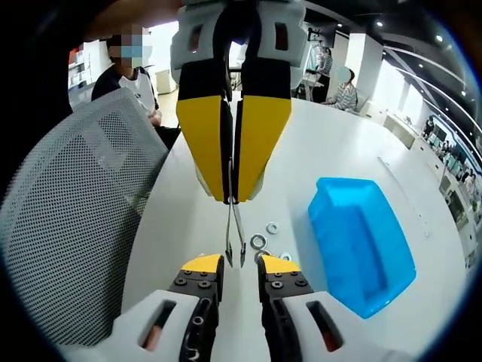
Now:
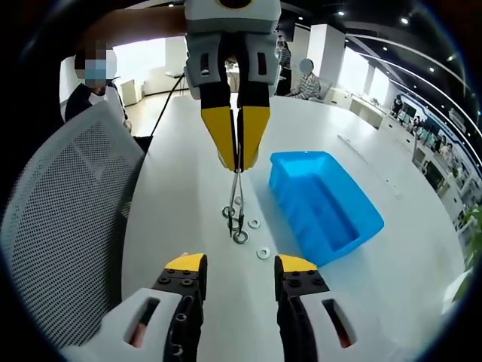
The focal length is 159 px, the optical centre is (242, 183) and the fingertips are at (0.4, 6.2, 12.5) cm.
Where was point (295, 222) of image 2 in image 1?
[331, 263]
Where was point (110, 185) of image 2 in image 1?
[125, 182]
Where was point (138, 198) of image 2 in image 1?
[153, 201]
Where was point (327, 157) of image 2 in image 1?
[374, 187]
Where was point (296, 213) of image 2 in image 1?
[334, 251]
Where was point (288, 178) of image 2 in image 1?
[332, 208]
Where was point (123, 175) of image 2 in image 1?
[140, 172]
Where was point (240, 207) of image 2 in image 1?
[273, 239]
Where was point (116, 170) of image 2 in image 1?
[133, 166]
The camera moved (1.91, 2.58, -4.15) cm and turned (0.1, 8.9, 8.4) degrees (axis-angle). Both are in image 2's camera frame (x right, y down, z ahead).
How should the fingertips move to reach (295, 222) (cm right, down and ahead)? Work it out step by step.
In image 1: (331, 263)
Lens distortion: too large to triangulate
Depth ≈ 18.6 cm
Right of the camera ≈ 6.6 cm
Down from the camera ≈ 4.7 cm
Offset = (right, down, depth) − fingertips = (6.6, 4.7, 18.6) − (0.4, 6.2, 12.5) = (6.2, -1.5, 6.1) cm
Between the fingers? no
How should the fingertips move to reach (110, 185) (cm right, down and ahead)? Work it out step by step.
In image 1: (125, 182)
Lens distortion: too large to triangulate
Depth ≈ 19.4 cm
Right of the camera ≈ -21.6 cm
Down from the camera ≈ 0.2 cm
Offset = (right, down, depth) − fingertips = (-21.6, 0.2, 19.4) − (0.4, 6.2, 12.5) = (-22.0, -6.0, 6.9) cm
Between the fingers? no
